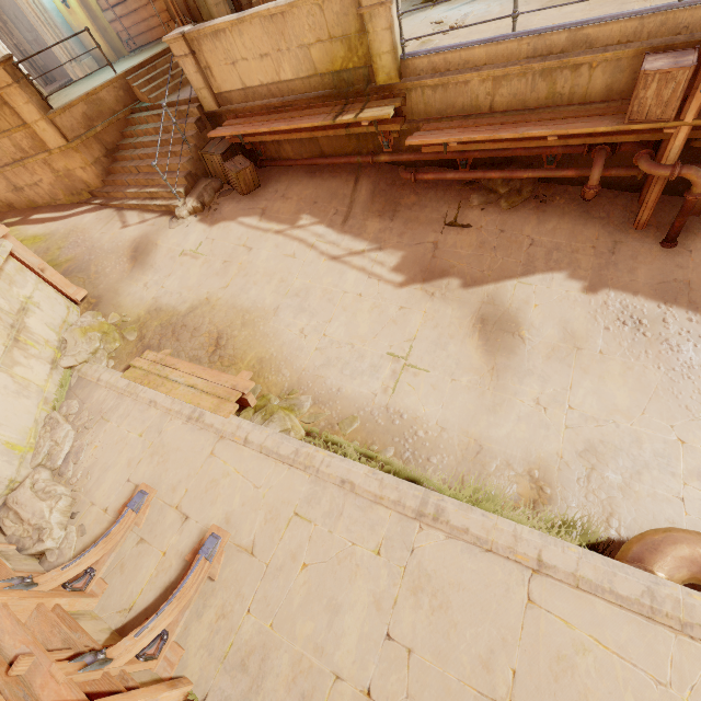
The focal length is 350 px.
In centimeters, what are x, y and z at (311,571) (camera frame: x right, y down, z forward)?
(-42, 241, 382)

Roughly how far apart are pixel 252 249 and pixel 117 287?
3304 mm

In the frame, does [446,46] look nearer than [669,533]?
No

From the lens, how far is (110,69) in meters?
10.6

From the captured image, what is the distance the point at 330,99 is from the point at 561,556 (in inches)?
338

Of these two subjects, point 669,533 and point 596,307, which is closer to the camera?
point 669,533

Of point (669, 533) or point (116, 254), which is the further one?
point (116, 254)

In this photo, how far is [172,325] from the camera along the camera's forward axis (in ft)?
23.7

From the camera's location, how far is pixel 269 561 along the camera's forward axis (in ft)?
13.1

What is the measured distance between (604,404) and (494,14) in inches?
277

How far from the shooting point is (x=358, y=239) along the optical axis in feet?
25.1

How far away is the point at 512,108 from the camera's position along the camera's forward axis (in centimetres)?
616

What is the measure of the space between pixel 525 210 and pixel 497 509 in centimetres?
557

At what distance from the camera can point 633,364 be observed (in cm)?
543

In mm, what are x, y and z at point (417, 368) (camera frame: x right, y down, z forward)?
(1147, 308, 5969)

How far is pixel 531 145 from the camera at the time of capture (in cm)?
618

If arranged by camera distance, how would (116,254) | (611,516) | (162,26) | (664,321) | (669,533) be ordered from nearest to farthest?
(669,533) → (611,516) → (664,321) → (116,254) → (162,26)

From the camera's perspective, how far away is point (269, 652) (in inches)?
138

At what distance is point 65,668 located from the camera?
2926 millimetres

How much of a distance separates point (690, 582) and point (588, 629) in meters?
1.60

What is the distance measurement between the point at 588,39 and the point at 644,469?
20.4ft

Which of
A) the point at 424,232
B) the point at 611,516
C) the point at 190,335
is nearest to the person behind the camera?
the point at 611,516

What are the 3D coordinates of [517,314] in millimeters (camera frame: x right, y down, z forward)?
(2939, -626, 6168)
